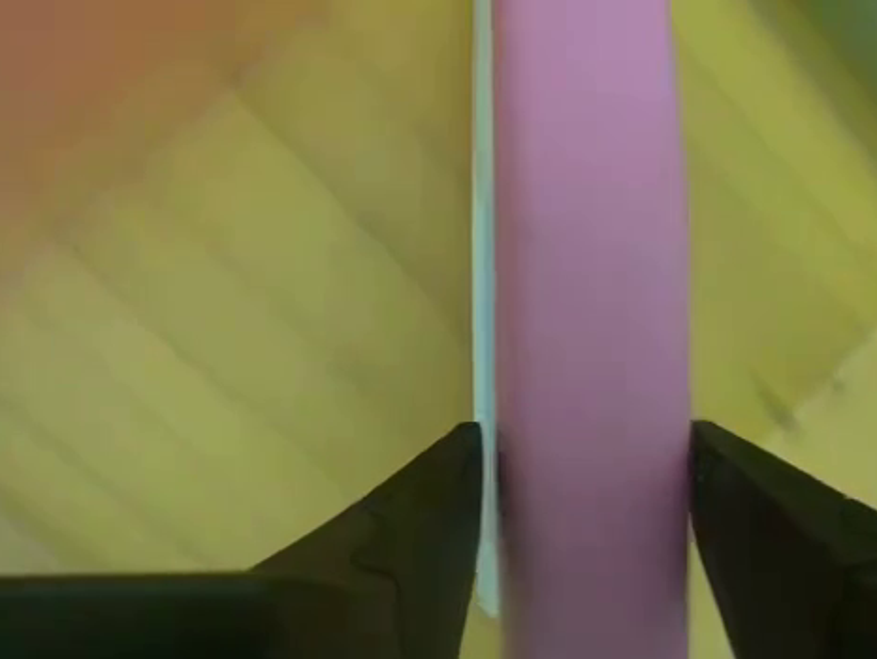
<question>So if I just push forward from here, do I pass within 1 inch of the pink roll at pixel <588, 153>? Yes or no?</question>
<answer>No.</answer>
